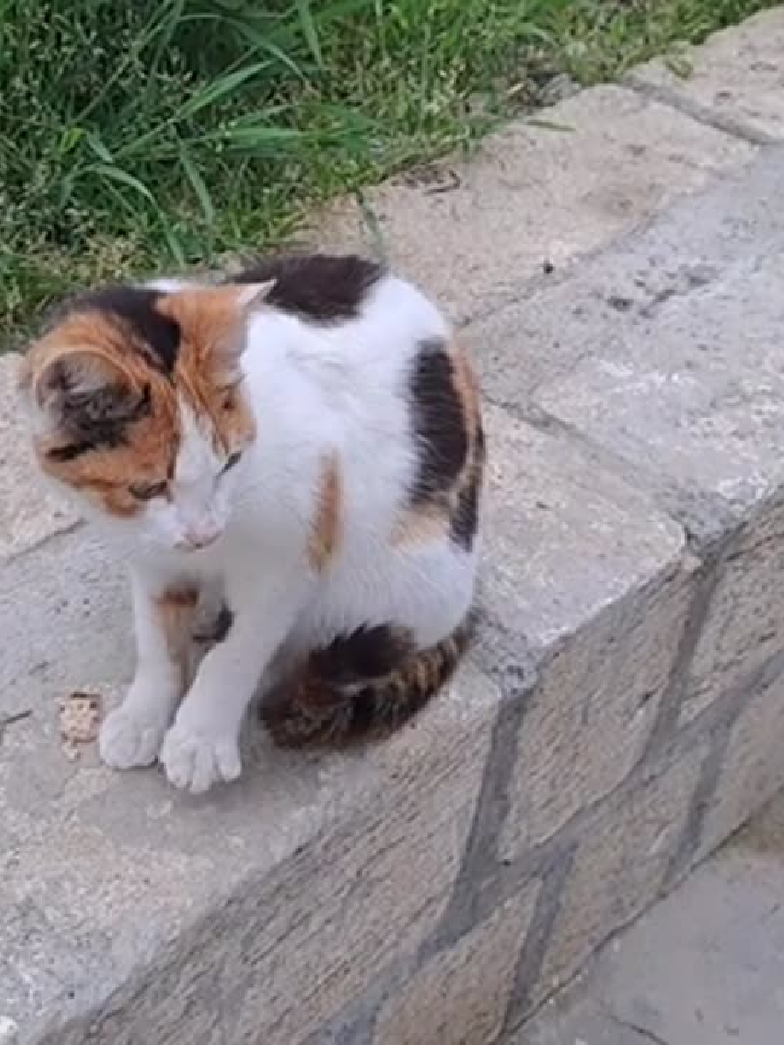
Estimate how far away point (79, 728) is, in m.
1.52
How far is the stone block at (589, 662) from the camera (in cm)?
175.7
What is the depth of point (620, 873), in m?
2.07
